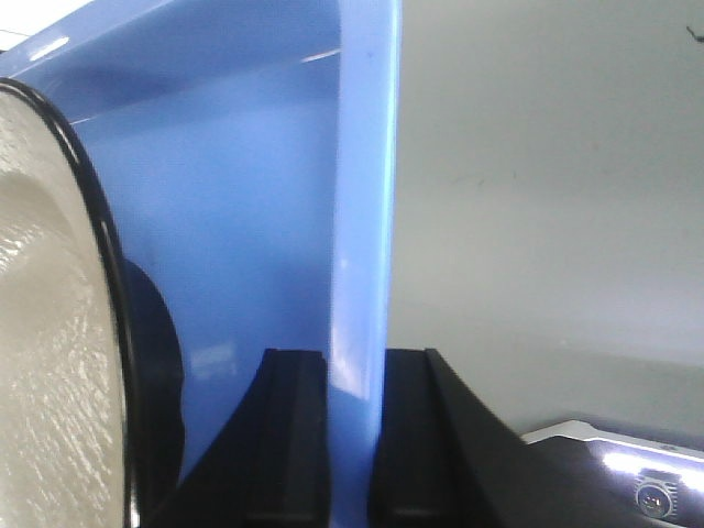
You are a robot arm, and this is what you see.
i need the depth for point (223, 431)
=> The camera is 3.4 inches from point (223, 431).
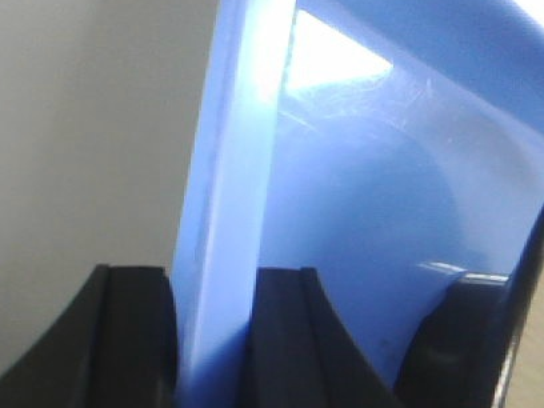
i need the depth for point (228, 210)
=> The camera is 4.7 inches from point (228, 210).
